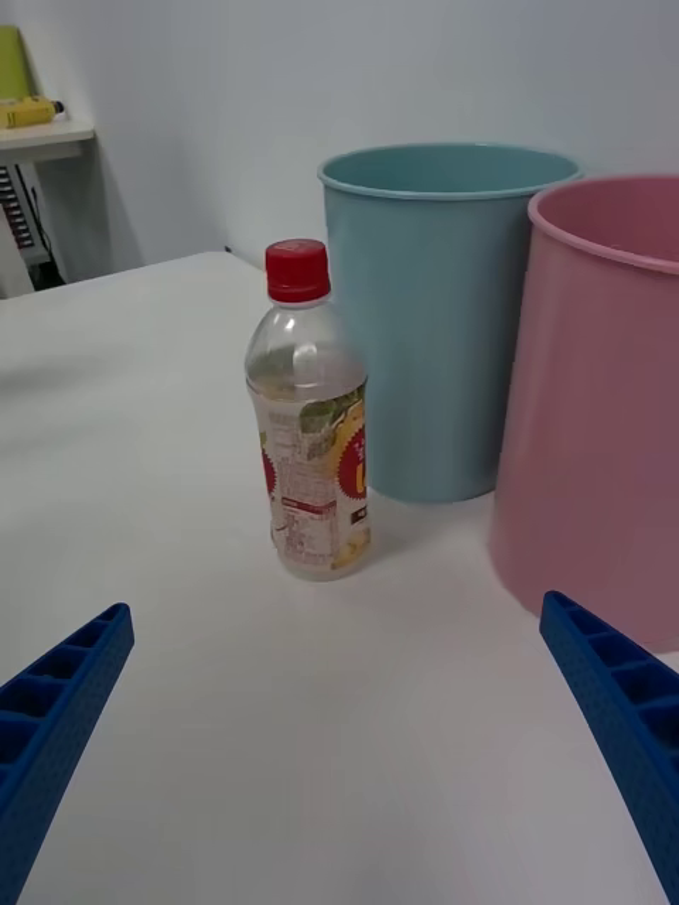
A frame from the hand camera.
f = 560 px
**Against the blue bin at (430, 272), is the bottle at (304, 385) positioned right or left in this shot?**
Left.

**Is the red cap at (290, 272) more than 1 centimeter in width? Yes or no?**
Yes.

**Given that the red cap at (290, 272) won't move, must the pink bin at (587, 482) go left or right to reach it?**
Left.

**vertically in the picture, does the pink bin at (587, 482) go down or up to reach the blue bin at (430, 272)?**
Up.

